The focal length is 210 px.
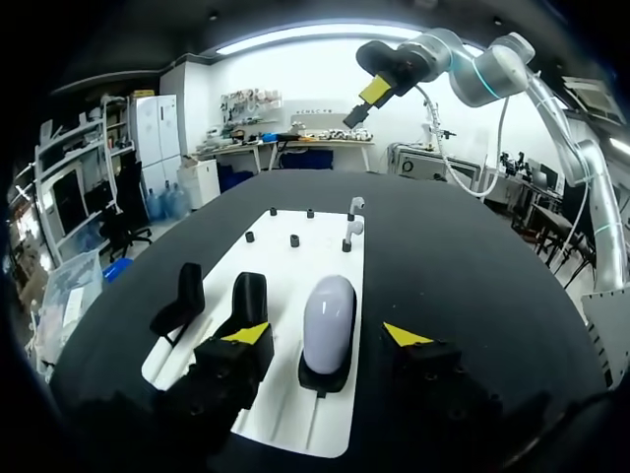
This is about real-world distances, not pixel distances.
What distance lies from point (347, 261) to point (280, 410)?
0.524 ft

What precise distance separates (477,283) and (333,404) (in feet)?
0.67

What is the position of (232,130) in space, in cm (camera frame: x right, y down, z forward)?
(-160.8, -195.4, 279.2)

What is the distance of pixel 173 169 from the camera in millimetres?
2425

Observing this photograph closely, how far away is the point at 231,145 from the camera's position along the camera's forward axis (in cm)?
259.0

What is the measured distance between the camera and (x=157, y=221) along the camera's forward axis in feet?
7.11

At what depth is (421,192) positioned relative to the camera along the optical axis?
478 mm

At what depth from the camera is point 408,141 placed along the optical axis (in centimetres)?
248.3

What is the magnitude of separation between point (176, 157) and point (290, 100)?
6.601 ft

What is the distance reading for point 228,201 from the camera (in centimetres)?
41.4

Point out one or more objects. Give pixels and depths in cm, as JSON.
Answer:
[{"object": "black stand", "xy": [324, 379], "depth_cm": 9.2}]

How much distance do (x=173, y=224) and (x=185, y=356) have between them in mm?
2729

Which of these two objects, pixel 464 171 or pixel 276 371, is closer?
pixel 276 371

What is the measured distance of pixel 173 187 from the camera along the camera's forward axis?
2053 mm

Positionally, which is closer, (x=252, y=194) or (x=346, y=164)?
(x=252, y=194)

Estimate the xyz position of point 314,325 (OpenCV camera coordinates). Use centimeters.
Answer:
(-0.7, 3.7, 9.3)

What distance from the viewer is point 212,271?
0.20m

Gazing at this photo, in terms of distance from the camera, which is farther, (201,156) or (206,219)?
(201,156)
